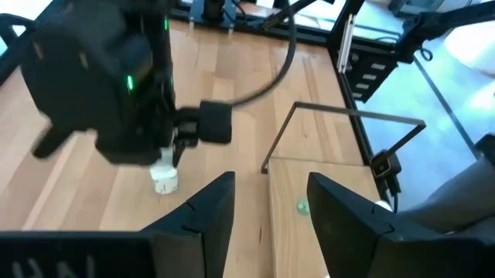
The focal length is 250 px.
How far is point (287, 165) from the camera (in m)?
0.434
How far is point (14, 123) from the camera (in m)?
0.420
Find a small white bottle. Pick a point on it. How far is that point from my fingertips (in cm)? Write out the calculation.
Where the fingertips would meet: pixel (272, 184), depth: about 11.0 cm
Small white bottle: pixel (162, 170), depth: about 35.0 cm
Forward = object depth - fingertip depth = 35.0 - 11.0 = 24.0 cm
Right of the fingertips: about -13.2 cm
Down from the fingertips: about 2.2 cm
Straight-line distance = sqrt(forward^2 + right^2 + down^2) = sqrt(24.0^2 + (-13.2)^2 + 2.2^2) = 27.5 cm
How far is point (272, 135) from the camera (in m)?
0.524
